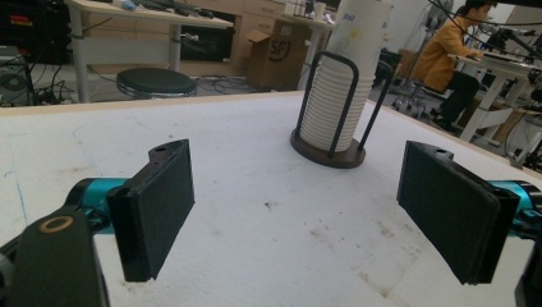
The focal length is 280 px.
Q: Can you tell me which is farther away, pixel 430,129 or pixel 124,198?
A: pixel 430,129
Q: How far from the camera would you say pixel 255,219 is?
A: about 9.6 in
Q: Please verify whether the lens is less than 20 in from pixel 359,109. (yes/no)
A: yes
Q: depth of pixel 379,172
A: about 14.8 in
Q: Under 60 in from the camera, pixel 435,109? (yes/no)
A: no
